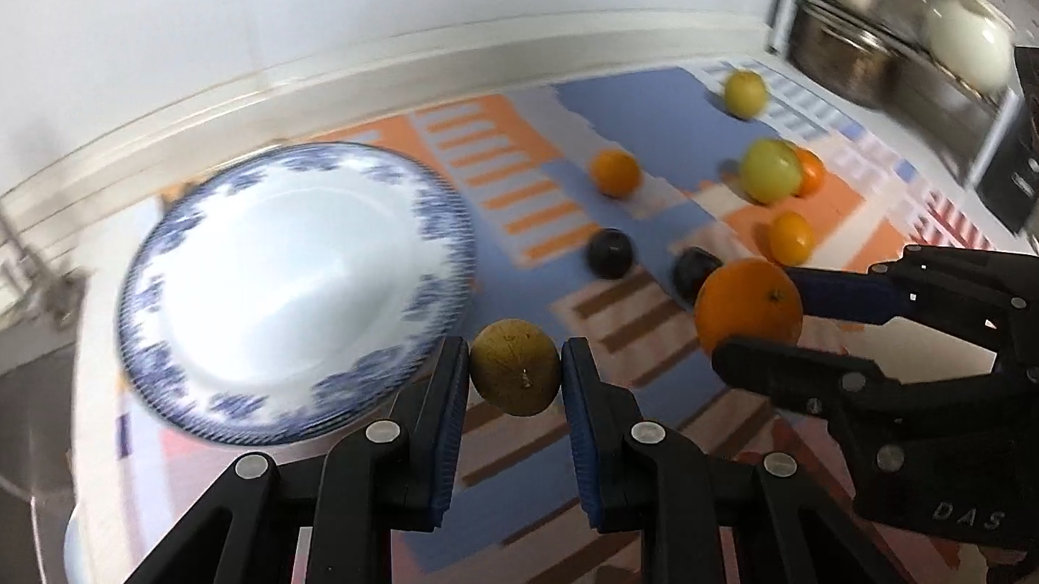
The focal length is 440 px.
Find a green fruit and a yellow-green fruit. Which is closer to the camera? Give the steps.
Green fruit: at (769, 169), depth ≈ 26.7 cm
Yellow-green fruit: at (513, 354), depth ≈ 11.8 cm
Comparison: 11.8 < 26.7
Closer to the camera: yellow-green fruit
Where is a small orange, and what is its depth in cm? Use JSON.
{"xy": [749, 296], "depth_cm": 13.1}
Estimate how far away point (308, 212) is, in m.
0.253
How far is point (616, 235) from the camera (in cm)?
22.7
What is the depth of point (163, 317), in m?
0.184
